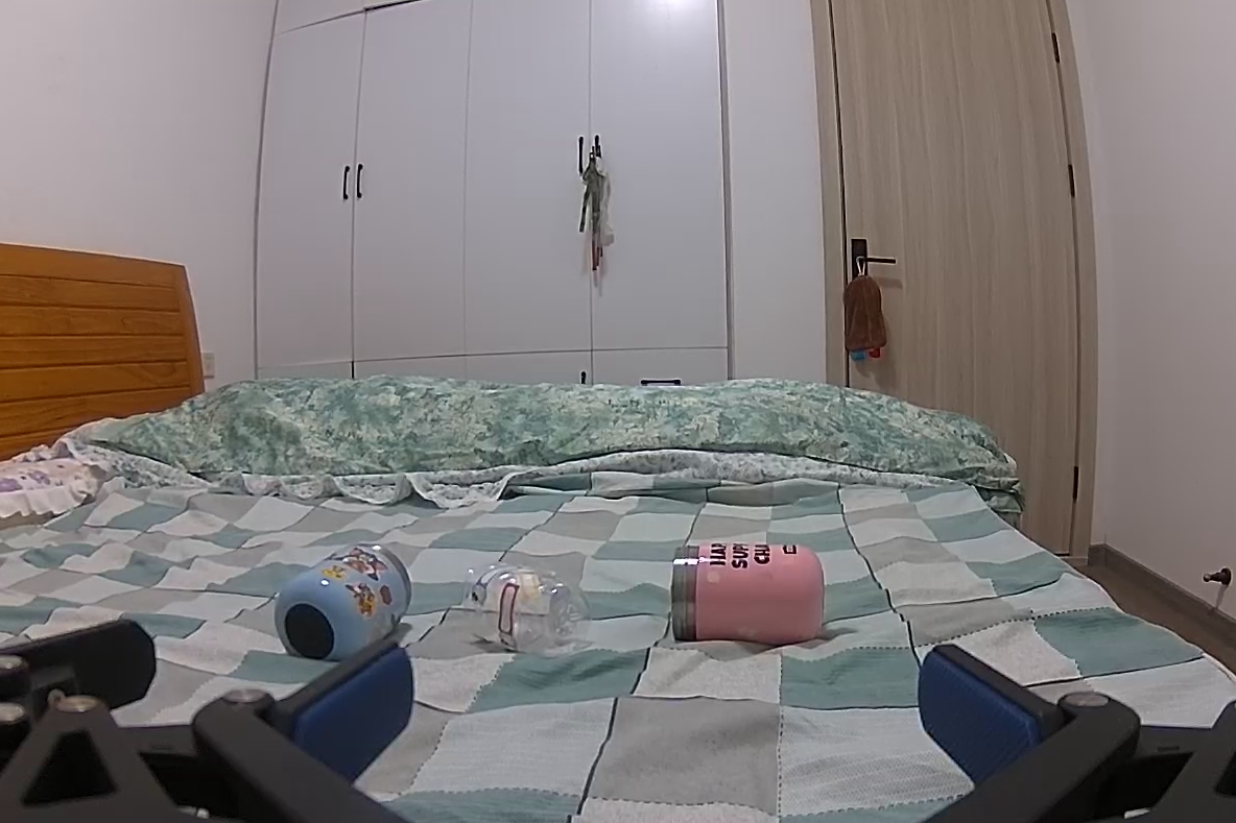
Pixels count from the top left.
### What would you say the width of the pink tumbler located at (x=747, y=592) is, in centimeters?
7.3 centimeters.

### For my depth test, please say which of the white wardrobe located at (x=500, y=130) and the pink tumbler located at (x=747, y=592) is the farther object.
The white wardrobe.

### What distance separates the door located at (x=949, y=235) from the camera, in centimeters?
222.0 centimeters.

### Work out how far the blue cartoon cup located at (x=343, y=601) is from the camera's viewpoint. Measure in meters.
0.516 meters.

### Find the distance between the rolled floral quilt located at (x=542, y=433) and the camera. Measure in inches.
49.0 inches.

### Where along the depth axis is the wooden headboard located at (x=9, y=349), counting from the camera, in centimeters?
125.6 centimeters.

